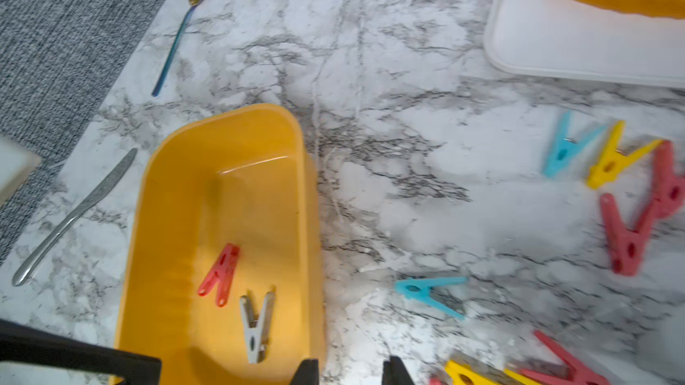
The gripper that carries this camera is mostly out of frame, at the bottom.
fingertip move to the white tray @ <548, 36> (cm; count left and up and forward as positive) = [-18.4, 11.7, 24.0]
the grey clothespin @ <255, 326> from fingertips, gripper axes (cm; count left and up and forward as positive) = [8.7, -10.3, 11.9]
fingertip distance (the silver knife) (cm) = 43.5
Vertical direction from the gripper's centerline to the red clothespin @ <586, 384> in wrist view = down
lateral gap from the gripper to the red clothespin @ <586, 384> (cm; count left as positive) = -15.0
